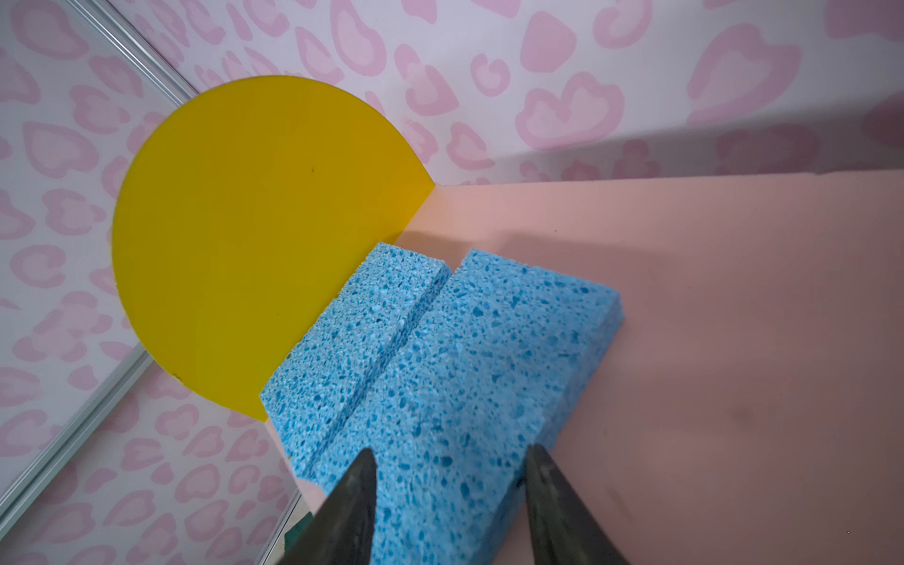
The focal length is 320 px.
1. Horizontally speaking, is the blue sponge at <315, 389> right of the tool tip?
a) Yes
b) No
b)
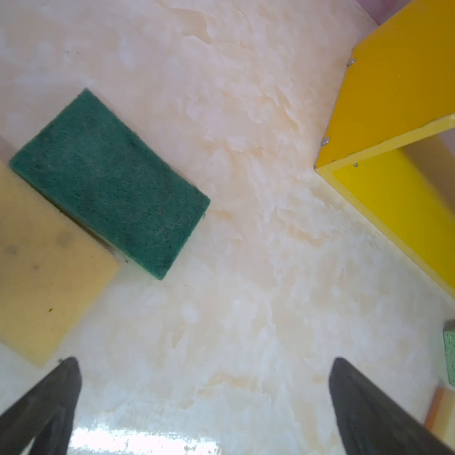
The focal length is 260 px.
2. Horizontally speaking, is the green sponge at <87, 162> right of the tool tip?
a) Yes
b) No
b)
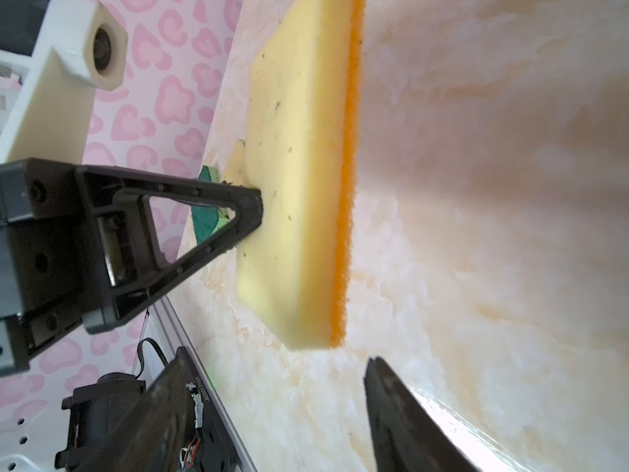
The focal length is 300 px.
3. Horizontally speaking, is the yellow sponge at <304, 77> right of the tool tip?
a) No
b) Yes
b)
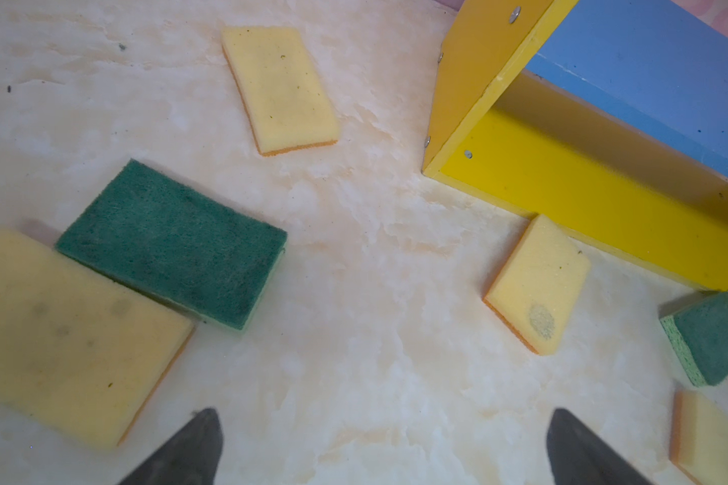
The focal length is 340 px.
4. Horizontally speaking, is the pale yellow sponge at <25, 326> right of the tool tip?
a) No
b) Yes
a)
